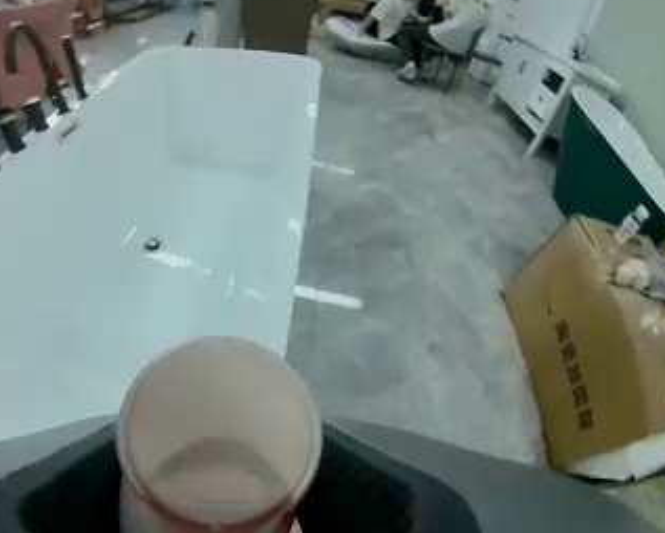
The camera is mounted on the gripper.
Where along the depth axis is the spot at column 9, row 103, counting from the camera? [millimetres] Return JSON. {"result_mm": 1038}
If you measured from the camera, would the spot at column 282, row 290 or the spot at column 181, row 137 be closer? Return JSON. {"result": "spot at column 282, row 290"}
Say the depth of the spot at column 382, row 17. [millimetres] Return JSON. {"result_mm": 2927}
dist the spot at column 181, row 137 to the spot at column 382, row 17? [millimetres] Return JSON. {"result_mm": 2910}
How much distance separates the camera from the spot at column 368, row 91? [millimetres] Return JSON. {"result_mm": 2546}
